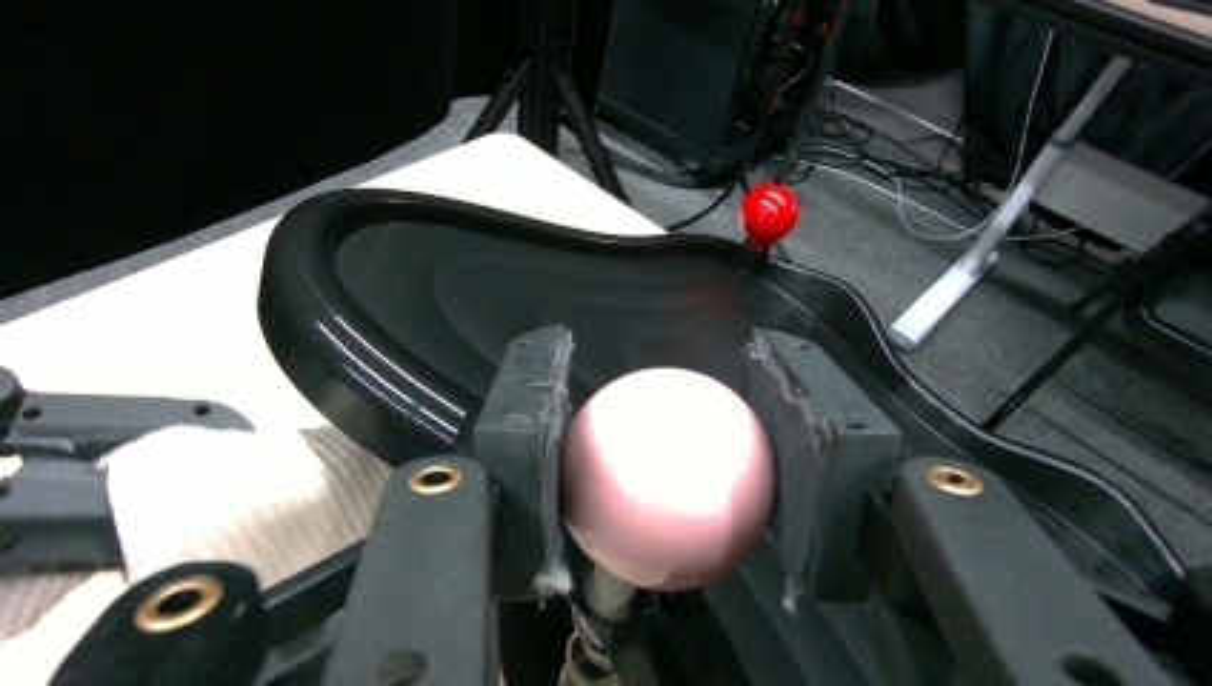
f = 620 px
### From the camera's view, to reach the tray at (430,292), which way must the pale pink ball knob at (667,478) travel horizontally?
A: right B: left
B: left

### To reach where the red knob at (770,212) sits, must the pale pink ball knob at (667,478) move closer to the camera or farther from the camera?
A: farther B: closer
A: farther

### Which horizontal direction does the tray at (430,292) take toward the red knob at (770,212) in this image, right or left?
A: left B: right
B: right

### The pale pink ball knob at (667,478) is fixed in place. Closer to the camera or farther from it: which way does the tray at (430,292) have to go to reach it?
A: farther B: closer
B: closer

### Moving the pale pink ball knob at (667,478) toward the red knob at (770,212): up or down, as seen in the picture?
A: up B: down
A: up

